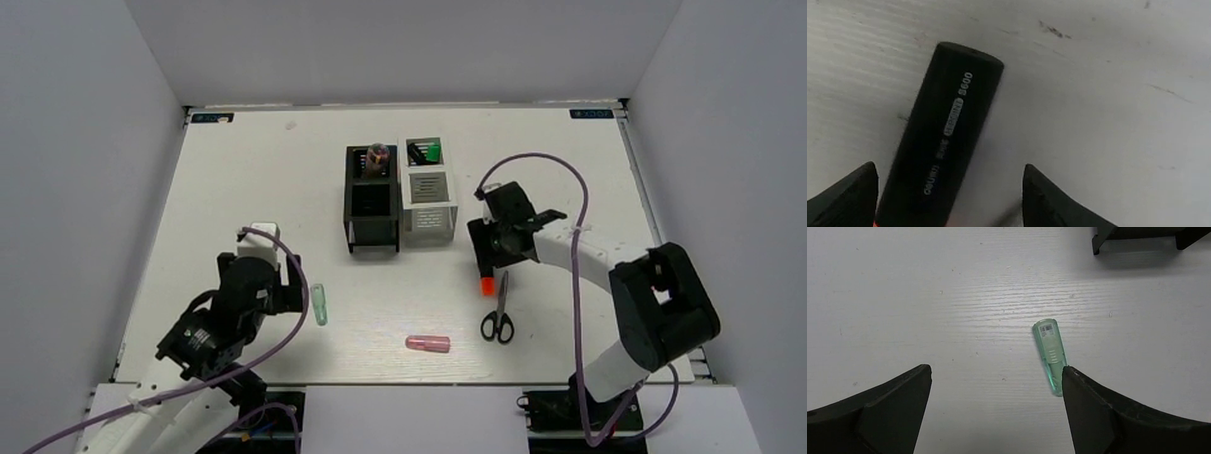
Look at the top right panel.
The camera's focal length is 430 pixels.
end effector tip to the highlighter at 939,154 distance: 1 centimeter
